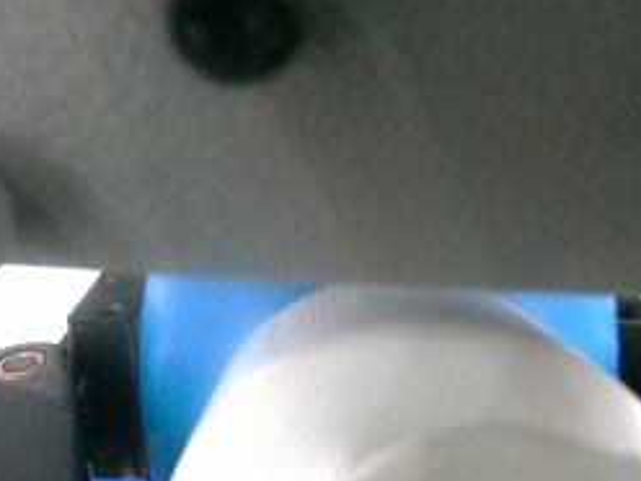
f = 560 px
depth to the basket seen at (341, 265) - Basket not visible.
viewer distance to pixel (492, 319) - 0.068 m.
white ribbed cap (x, y) - (435, 425)
distance from pixel (637, 187) to pixel (585, 231) - 0.006 m.
